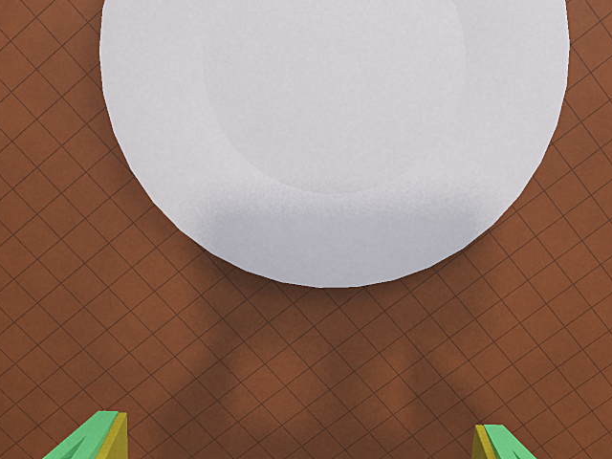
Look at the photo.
Hey, which is nearer the camera, point (x=453, y=412) or point (x=564, y=30)? Tell me briefly.
Point (x=564, y=30) sits closer.
Give an estimate of the distance between the plate at (x=334, y=124) and point (x=568, y=390). Answer in cm. Tell me briefly.
Best guess: 21.6 cm.
Point (x=457, y=341) from point (x=408, y=211), distance in cm? Tell me briefly.
9.0 cm or so.
